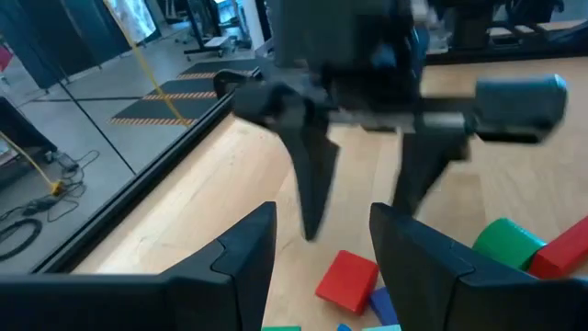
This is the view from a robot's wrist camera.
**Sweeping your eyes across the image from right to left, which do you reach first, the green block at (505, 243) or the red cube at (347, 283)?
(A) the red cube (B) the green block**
B

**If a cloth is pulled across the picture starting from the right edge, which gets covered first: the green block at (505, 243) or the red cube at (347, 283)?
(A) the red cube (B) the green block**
B

